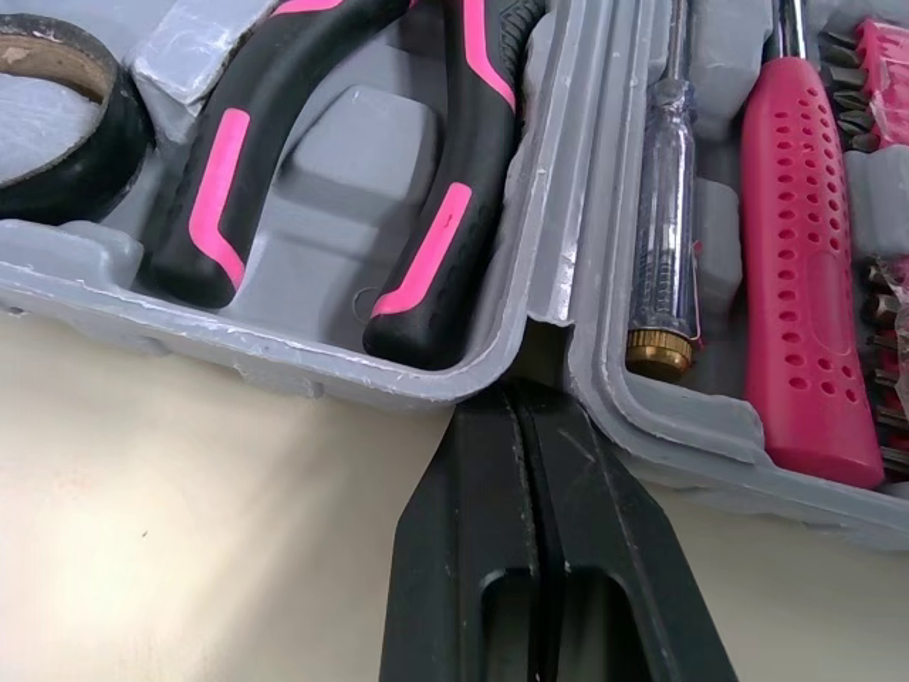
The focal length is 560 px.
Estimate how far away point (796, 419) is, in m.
0.087
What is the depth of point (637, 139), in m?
0.099
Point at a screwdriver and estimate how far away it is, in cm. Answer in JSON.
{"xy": [803, 384], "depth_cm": 9.1}
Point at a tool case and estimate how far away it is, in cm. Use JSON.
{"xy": [358, 166], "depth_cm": 9.7}
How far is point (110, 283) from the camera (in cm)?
7.4
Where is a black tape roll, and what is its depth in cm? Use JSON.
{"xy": [83, 183], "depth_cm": 8.7}
